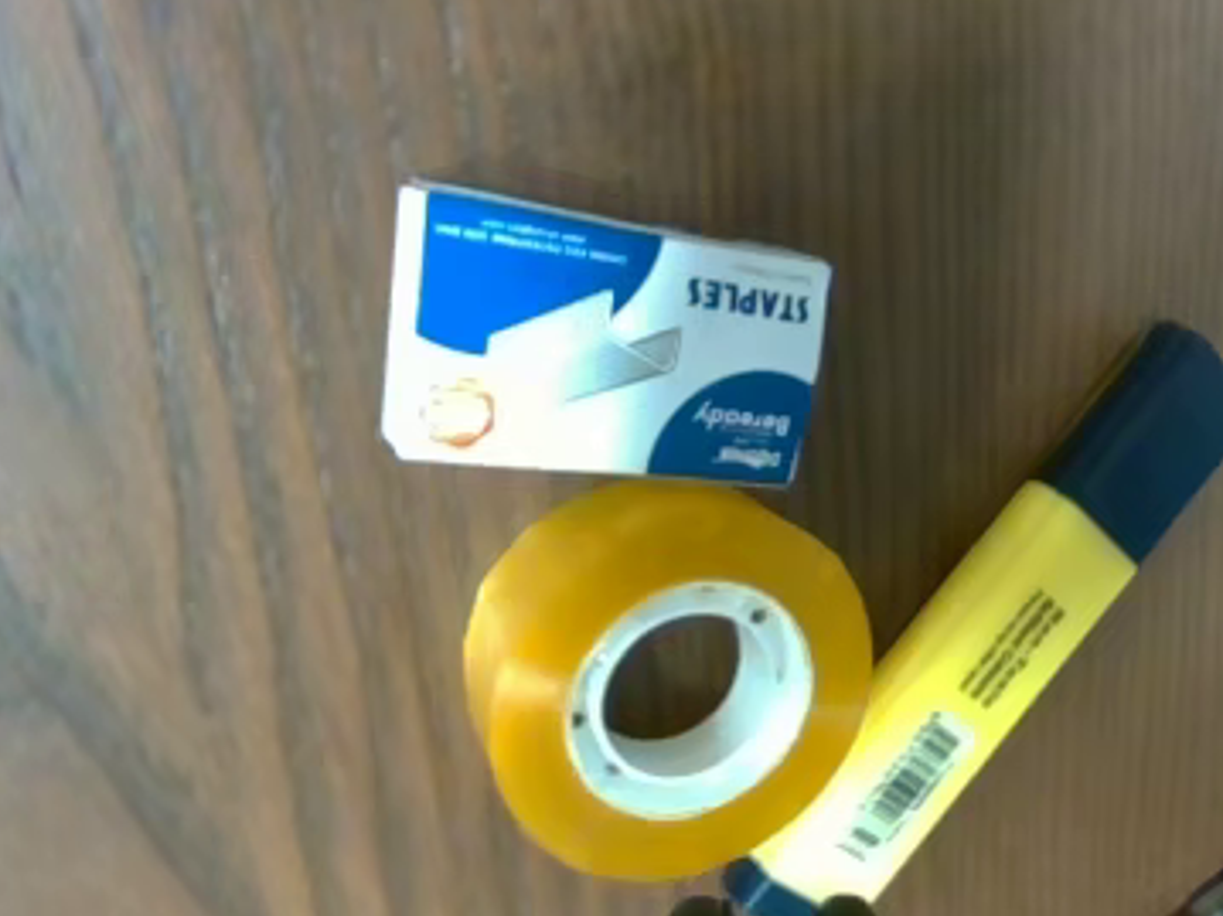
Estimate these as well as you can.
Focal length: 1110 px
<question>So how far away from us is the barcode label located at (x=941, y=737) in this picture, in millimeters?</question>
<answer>In camera coordinates, the barcode label located at (x=941, y=737) has a depth of 174 millimeters.</answer>
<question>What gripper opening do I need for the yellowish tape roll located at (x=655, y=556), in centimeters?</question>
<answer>Edge to edge, the yellowish tape roll located at (x=655, y=556) spans 5.5 centimeters.</answer>
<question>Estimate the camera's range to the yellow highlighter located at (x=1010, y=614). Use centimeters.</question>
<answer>The yellow highlighter located at (x=1010, y=614) lies at roughly 17.2 centimeters from the camera.</answer>
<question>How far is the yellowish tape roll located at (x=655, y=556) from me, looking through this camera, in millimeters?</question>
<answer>The yellowish tape roll located at (x=655, y=556) appears at a camera distance of 140 millimeters.</answer>
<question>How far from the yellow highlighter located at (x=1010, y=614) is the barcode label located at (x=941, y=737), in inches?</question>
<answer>The straight-line distance between the barcode label located at (x=941, y=737) and the yellow highlighter located at (x=1010, y=614) is 0.9 inches.</answer>
